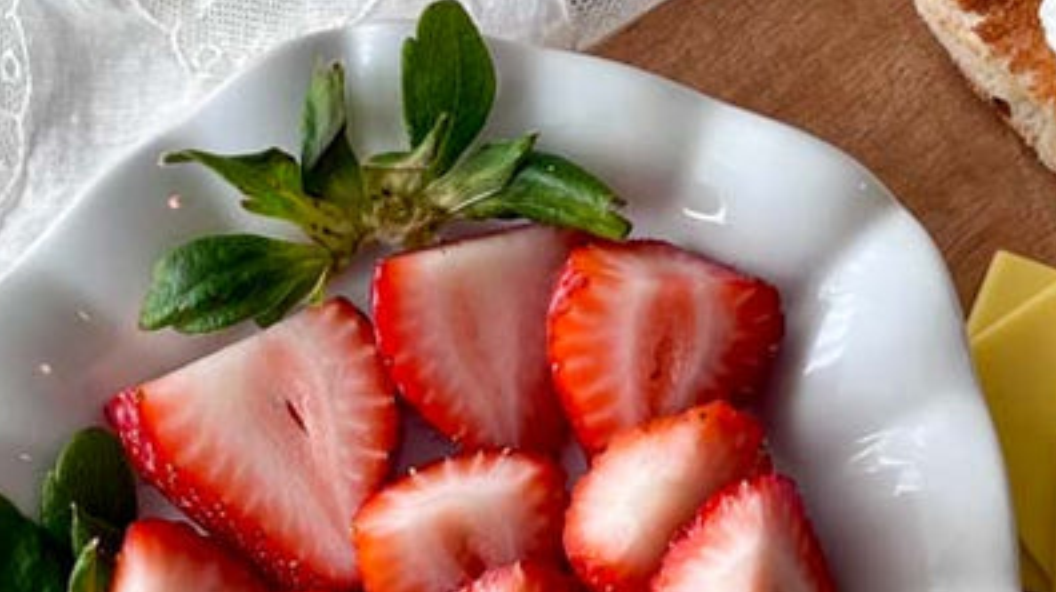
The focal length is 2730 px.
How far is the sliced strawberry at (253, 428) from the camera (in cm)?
40.4
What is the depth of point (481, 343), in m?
0.41
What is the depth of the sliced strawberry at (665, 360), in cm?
39.9
